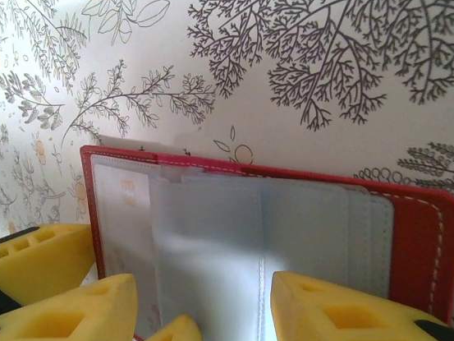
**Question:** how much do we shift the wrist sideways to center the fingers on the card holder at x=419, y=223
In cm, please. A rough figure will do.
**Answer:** 5 cm right

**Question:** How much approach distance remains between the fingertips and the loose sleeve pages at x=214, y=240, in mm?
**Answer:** 20 mm

